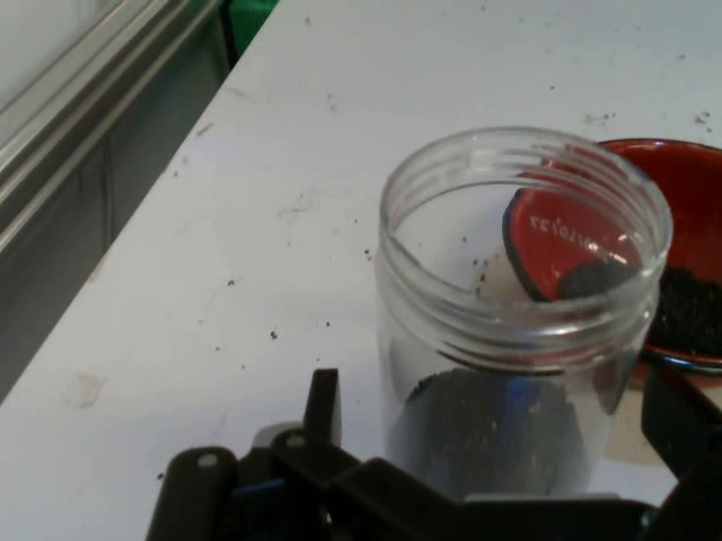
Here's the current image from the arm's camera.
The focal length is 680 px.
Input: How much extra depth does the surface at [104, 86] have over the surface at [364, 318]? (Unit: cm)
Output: 24.2
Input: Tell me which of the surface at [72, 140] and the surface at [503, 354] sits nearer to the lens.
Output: surface at [503, 354]
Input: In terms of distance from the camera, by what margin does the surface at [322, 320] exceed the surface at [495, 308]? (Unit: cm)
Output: 23.5
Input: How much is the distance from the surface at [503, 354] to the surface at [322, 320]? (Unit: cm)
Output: 23.5
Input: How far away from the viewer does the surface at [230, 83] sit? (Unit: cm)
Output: 55.5
